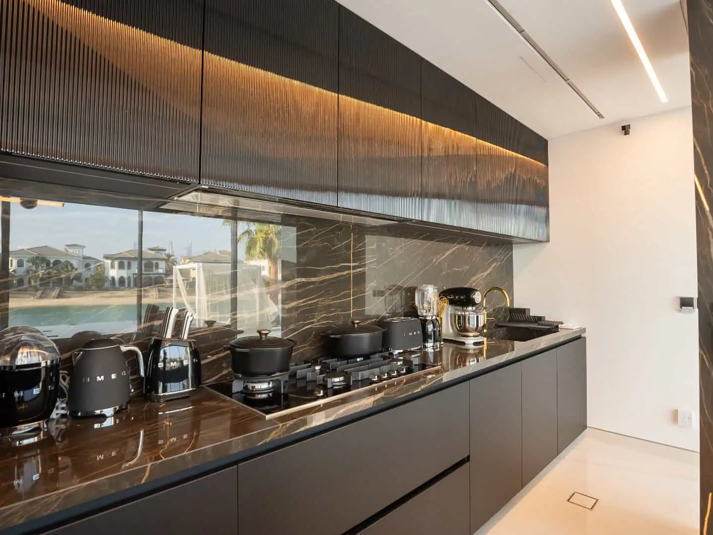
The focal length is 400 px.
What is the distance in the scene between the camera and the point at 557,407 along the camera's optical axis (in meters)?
2.72

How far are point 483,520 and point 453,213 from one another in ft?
5.46

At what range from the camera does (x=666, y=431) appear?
287 centimetres

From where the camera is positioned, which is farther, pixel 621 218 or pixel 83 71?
pixel 621 218

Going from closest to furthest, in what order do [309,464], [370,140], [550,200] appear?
[309,464] < [370,140] < [550,200]

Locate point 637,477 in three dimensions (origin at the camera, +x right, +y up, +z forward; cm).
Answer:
(188, -140, 246)

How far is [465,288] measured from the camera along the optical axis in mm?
2549

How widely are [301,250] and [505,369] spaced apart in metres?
1.29

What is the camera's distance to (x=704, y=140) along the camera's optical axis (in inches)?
65.2

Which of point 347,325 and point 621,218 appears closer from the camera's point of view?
point 347,325

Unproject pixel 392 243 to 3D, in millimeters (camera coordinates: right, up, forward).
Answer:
(239, 150, 2493)

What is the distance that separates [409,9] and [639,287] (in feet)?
8.92

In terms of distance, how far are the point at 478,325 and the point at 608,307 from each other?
1493mm

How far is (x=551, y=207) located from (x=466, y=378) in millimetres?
2333

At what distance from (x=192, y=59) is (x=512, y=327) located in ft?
9.19

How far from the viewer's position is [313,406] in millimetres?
1342

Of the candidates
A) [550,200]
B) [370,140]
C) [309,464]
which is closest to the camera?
[309,464]

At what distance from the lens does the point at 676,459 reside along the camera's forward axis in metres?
2.66

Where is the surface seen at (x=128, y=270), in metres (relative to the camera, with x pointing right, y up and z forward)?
(-0.82, -0.01, 1.54)

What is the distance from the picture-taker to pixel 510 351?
2.20m

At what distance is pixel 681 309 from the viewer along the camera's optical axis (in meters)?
2.80

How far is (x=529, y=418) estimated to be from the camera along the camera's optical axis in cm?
236

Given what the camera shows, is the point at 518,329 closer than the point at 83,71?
No
